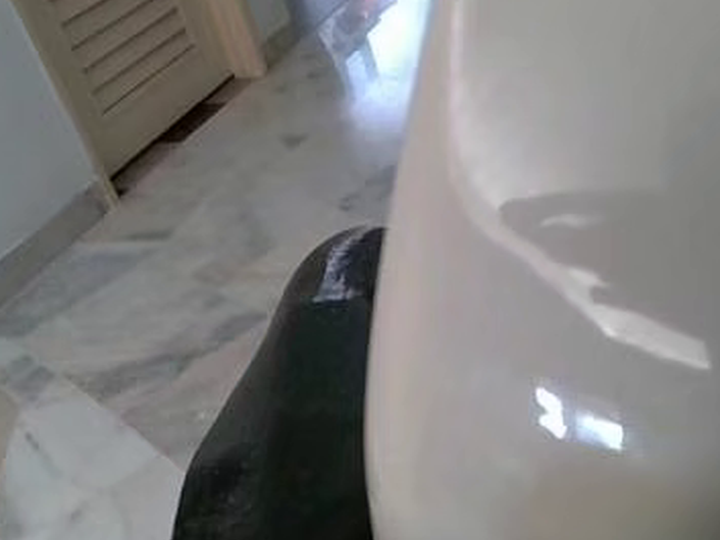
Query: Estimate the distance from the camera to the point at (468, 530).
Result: From the lens, the point at (468, 530) is about 7.5 centimetres away.
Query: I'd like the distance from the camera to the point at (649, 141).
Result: The point at (649, 141) lies at roughly 6.1 centimetres from the camera.
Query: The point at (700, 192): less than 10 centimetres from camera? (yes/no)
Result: yes
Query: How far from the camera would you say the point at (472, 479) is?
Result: The point at (472, 479) has a depth from the camera of 7.3 centimetres.
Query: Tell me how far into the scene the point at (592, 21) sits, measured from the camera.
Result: Seen from the camera, the point at (592, 21) lies at a depth of 6.3 centimetres.
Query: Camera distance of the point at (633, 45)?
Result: The point at (633, 45) appears at a camera distance of 6.1 centimetres.
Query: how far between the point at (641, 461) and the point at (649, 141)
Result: The distance of the point at (641, 461) from the point at (649, 141) is about 2.6 centimetres.
